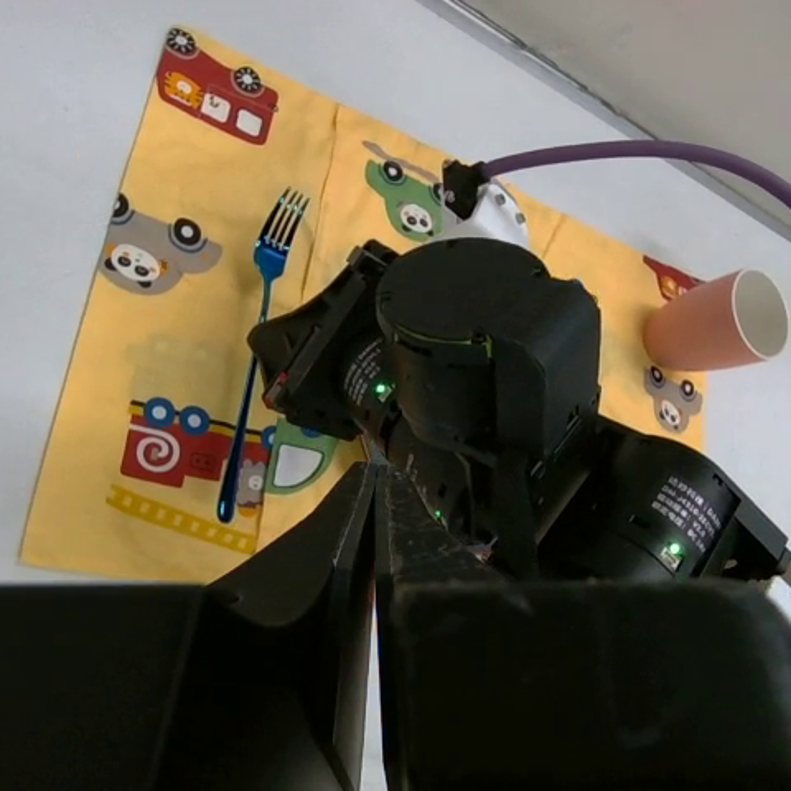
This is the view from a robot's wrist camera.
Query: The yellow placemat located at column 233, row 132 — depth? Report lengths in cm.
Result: 44cm
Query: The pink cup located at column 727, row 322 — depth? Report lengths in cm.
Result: 54cm
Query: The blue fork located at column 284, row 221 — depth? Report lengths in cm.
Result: 44cm
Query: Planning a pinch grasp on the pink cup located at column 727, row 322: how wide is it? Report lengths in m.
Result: 0.08m
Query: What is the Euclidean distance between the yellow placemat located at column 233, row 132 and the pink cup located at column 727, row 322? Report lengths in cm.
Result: 42cm
